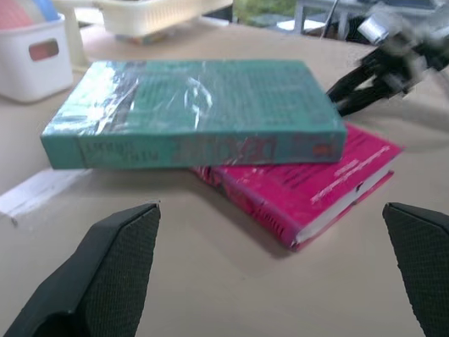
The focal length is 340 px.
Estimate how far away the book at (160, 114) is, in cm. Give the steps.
True size ≈ 23.7 cm
Endpoints: (54, 116), (336, 111)
Apparent size = √((336 − 54)² + (116 − 111)²) = 282 px
Depth = focal length × true size / apparent size = 340 × 23.7 / 282 = 28.6 cm
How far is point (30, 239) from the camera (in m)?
0.230
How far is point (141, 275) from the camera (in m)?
0.085
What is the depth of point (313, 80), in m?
0.344
